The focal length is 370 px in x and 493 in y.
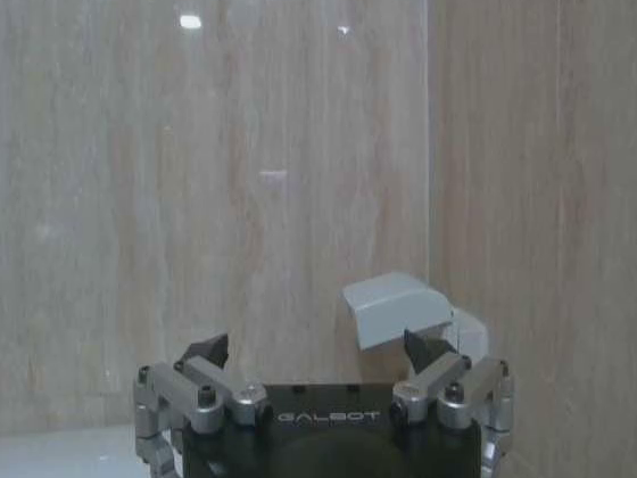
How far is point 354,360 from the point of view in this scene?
0.514m

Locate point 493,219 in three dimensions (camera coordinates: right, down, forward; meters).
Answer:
(0.177, -0.015, 0.379)

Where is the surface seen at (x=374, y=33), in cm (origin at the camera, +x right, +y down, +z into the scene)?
(7.9, -21.5, 51.3)

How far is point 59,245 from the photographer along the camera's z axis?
1.608 ft

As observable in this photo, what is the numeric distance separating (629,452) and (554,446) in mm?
66

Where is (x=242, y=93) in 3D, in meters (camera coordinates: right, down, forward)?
(-0.102, -0.148, 0.495)

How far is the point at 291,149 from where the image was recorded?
0.498m

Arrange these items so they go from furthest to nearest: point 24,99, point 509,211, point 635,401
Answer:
point 24,99 → point 509,211 → point 635,401

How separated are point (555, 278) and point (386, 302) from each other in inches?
5.94

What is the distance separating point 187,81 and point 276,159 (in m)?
0.146

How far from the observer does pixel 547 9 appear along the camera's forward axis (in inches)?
11.88

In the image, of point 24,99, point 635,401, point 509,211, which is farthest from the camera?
point 24,99

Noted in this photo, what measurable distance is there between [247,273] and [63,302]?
0.258 m

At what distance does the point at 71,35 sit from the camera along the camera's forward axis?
47.2 centimetres

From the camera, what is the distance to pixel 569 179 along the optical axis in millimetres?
282

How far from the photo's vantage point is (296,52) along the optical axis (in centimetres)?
50.3

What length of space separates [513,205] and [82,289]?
537mm

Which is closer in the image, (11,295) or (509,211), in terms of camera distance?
(509,211)

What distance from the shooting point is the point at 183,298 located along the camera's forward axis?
511 millimetres

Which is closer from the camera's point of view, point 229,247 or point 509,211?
point 509,211

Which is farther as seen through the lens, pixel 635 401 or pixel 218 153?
pixel 218 153

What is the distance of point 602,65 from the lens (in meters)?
0.254

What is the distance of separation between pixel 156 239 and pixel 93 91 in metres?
0.169
